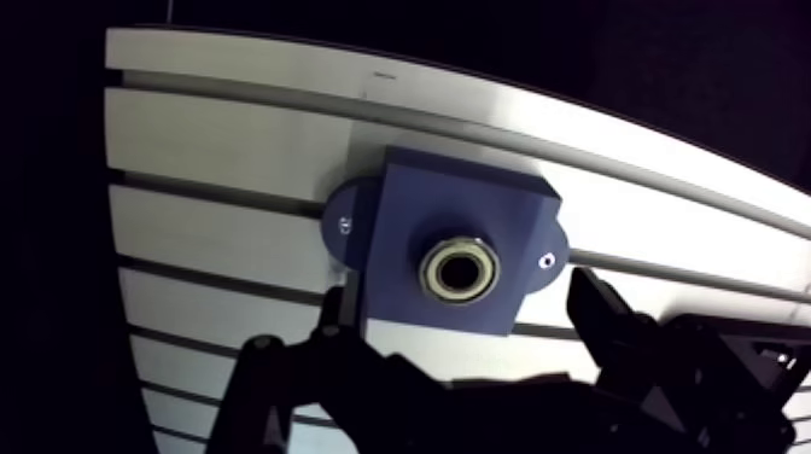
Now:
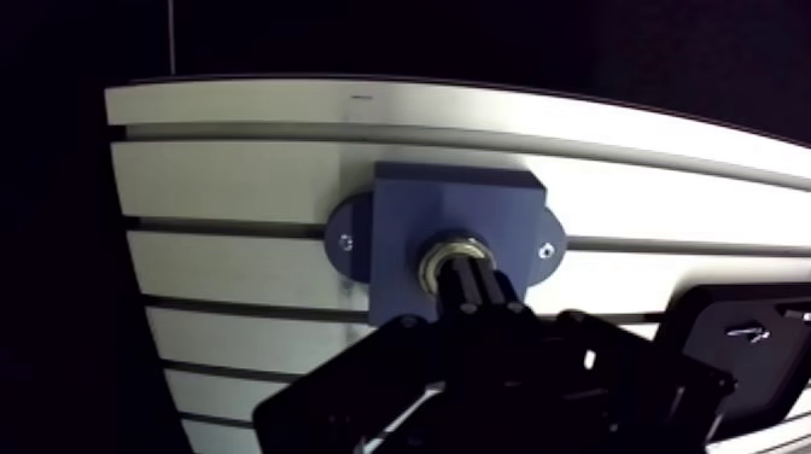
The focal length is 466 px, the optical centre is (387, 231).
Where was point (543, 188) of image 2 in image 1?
[558, 198]
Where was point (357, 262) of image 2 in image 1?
[353, 248]
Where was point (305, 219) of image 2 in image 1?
[304, 195]
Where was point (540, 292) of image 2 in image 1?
[531, 301]
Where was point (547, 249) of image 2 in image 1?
[548, 259]
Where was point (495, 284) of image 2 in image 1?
moved
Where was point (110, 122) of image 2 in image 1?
[107, 65]
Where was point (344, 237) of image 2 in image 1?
[343, 220]
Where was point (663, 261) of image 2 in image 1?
[653, 285]
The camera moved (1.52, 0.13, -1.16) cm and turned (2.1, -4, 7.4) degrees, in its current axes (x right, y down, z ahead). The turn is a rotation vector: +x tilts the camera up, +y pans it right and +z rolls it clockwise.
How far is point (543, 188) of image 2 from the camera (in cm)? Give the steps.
In image 1: (558, 198)
Lens distortion: too large to triangulate
Depth: about 19.4 cm
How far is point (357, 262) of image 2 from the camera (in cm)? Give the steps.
In image 1: (353, 248)
Lens distortion: small
Corrected for the turn = (353, 248) rotated by (-2.1, 4, -7.4) degrees = (389, 267)
Disparity in x = 389 - 357 = 32 px
Pixels from centre = 389 - 387 = 2 px
Depth = (focal length * move right - pixels from centre * move ahead) / disparity = (466 * 1.52 - 2 * (-1.16)) / 32 = (708.32 - (-2.32)) / 32 = 710.64 / 32 = 22.2 cm
